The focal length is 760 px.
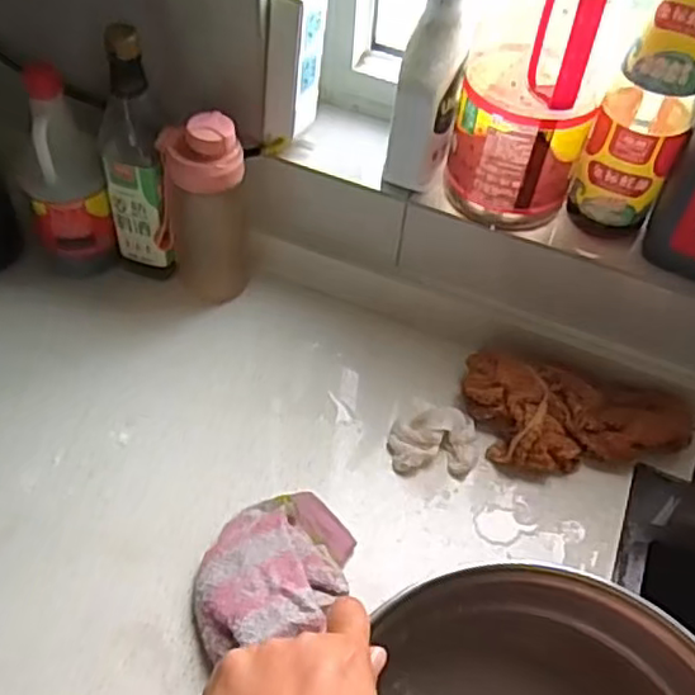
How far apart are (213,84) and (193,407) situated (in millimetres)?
303

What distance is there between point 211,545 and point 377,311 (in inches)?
11.93

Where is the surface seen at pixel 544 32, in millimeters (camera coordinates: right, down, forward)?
(146, -234, 559)

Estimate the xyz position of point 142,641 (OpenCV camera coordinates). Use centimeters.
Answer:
(-15.2, 21.8, 57.0)

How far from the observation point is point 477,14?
1.986 feet

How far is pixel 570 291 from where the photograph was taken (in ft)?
2.442

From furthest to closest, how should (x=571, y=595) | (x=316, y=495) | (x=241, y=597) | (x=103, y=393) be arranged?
(x=103, y=393) > (x=316, y=495) > (x=241, y=597) > (x=571, y=595)

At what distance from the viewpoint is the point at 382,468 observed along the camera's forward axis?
2.231 ft

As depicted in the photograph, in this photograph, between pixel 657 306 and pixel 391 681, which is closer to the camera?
pixel 391 681

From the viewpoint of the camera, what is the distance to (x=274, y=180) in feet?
2.382

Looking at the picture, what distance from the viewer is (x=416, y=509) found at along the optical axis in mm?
656

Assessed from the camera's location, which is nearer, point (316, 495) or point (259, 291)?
point (316, 495)

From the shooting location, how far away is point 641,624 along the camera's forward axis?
45.5 centimetres

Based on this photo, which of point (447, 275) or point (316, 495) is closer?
point (316, 495)

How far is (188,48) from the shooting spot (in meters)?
0.705

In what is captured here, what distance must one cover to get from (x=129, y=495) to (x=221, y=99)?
1.204 feet

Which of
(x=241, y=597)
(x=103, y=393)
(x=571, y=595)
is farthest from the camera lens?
(x=103, y=393)

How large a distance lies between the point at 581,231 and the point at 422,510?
0.297 m

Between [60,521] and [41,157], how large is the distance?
0.318 metres

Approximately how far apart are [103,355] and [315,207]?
0.274 m

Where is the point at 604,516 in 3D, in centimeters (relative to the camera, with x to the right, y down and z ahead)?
(22.2, 14.6, 66.1)

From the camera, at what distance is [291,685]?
0.378 metres

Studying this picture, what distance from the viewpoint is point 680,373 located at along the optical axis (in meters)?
0.719
